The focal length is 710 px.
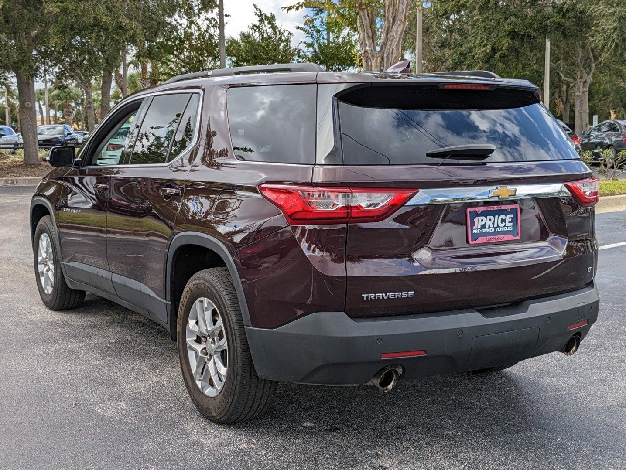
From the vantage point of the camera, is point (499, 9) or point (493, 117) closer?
point (493, 117)

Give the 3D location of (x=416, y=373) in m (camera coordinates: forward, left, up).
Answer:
(3.29, -0.48, -0.64)

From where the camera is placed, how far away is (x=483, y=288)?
334 cm

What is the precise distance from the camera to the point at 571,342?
3.78 meters

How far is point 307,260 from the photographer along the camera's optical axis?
317 centimetres

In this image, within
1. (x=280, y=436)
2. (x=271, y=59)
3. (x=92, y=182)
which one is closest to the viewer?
(x=280, y=436)

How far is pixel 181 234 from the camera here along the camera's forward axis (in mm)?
3980

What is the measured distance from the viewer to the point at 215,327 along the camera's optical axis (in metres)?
3.80

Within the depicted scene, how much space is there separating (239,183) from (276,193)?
339 mm

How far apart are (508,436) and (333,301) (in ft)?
4.31

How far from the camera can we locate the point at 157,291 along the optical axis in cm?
438

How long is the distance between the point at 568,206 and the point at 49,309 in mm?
4647

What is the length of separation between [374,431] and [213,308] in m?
1.09

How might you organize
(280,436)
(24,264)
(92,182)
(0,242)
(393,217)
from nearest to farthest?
1. (393,217)
2. (280,436)
3. (92,182)
4. (24,264)
5. (0,242)

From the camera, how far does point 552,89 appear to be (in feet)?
194

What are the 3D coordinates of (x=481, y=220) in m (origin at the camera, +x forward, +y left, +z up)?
(3.35, -0.80, 0.07)

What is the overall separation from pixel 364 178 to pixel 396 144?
0.27 meters

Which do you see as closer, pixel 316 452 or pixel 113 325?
pixel 316 452

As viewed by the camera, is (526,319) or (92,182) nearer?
(526,319)

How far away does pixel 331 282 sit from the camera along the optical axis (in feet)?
10.3

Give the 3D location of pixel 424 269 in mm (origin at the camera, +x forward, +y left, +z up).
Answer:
(3210, -506, -157)

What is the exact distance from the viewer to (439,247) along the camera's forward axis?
3257 millimetres

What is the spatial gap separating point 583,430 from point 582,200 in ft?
4.01
